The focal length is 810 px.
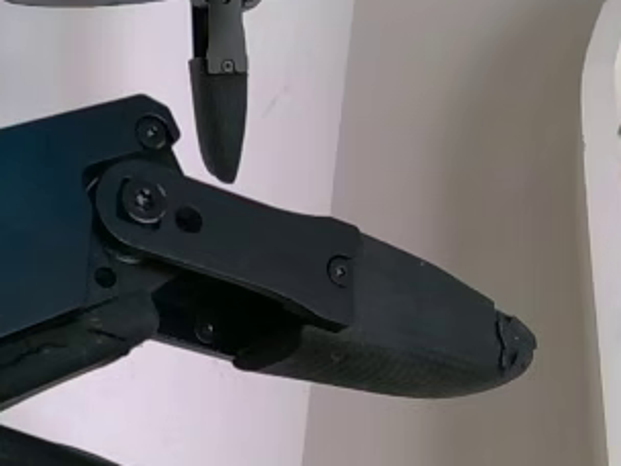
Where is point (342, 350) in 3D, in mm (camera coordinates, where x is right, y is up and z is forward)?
(4, -15, 102)

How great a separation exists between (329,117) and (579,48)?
25.2 cm

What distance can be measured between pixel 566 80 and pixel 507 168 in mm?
116

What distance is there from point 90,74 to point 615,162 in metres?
0.417

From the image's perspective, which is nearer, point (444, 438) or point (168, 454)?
point (168, 454)

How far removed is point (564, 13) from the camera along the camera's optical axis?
0.873m

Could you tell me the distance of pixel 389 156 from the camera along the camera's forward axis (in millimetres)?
813

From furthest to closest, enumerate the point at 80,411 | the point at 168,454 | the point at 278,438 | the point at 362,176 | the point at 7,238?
the point at 362,176 → the point at 278,438 → the point at 168,454 → the point at 80,411 → the point at 7,238

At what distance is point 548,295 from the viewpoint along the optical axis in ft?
2.274

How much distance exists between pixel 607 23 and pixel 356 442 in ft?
1.357

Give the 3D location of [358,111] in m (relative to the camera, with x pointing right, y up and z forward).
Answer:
(0.046, 0.122, 0.851)

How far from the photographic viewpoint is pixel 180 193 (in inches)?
3.63

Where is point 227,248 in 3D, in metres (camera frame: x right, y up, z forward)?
(-0.010, -0.002, 0.093)

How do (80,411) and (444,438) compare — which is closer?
(80,411)

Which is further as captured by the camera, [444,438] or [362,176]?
[362,176]

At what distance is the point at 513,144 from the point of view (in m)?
0.794

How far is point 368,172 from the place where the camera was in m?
0.806

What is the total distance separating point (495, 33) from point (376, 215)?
245 millimetres

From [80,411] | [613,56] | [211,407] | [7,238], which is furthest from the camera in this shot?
[613,56]

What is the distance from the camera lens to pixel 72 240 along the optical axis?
8.5cm

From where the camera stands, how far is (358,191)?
31.31 inches

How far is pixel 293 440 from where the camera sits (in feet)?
2.118
